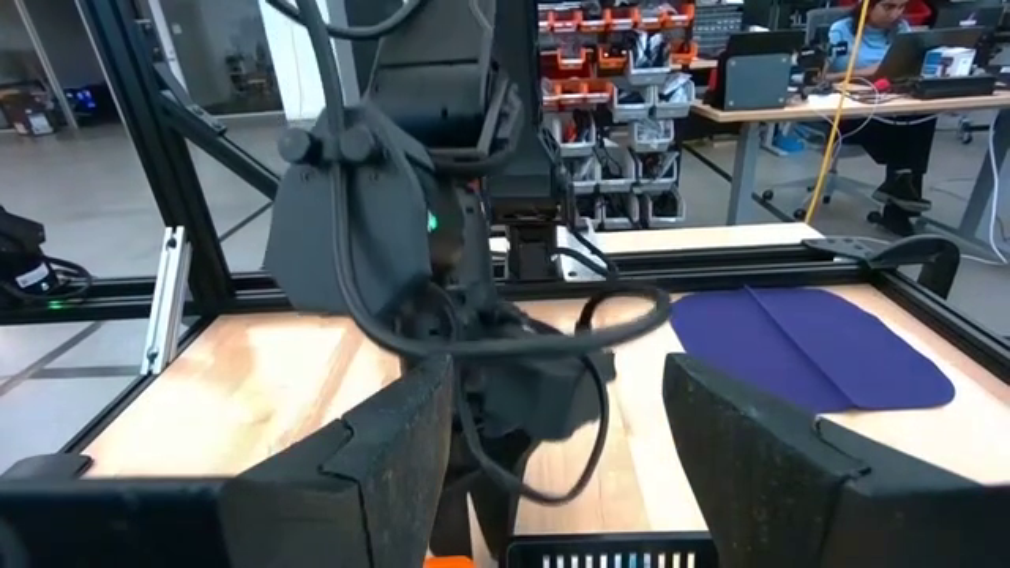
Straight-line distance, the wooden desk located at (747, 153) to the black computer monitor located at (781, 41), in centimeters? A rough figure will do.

56

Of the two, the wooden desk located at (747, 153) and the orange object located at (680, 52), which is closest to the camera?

orange object

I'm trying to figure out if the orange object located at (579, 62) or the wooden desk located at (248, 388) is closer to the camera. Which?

wooden desk

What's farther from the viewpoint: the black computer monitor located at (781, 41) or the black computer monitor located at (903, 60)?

black computer monitor located at (903, 60)

